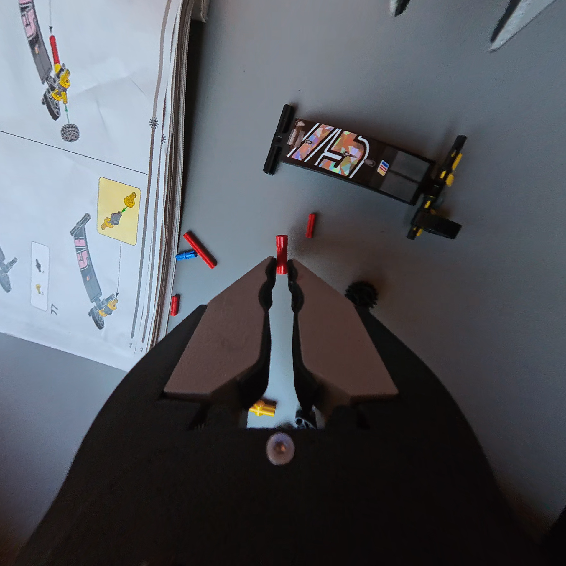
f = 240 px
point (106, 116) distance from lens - 0.148 m
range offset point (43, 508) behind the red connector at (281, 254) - 0.098 m
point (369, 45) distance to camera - 0.137 m
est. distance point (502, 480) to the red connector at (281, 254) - 0.225 m
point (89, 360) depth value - 0.202 m
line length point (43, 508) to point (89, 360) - 0.184 m
